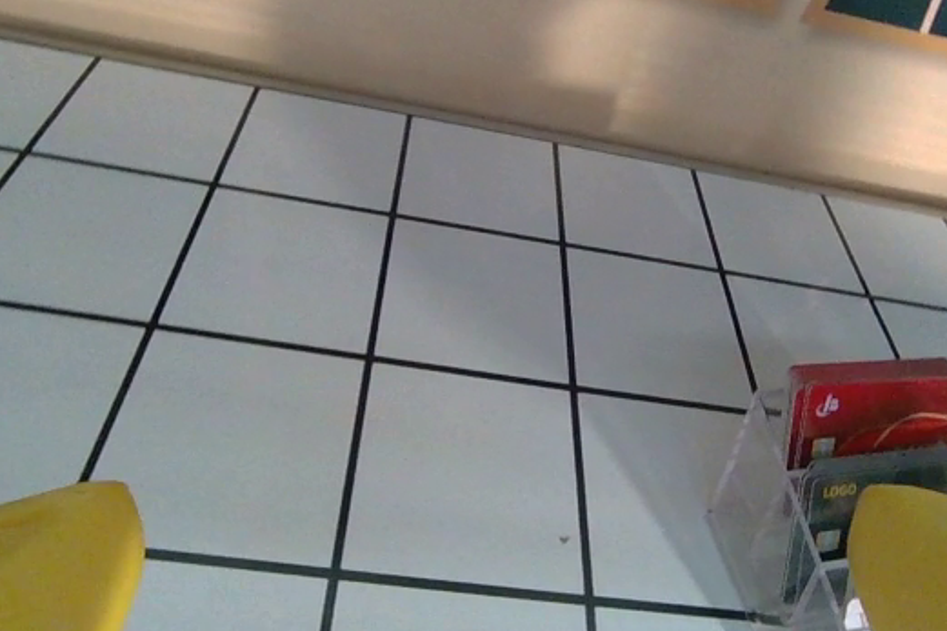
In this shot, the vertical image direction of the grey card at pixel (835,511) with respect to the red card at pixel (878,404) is down.
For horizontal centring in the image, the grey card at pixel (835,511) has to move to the left.
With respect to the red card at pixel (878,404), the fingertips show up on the left side of the frame.
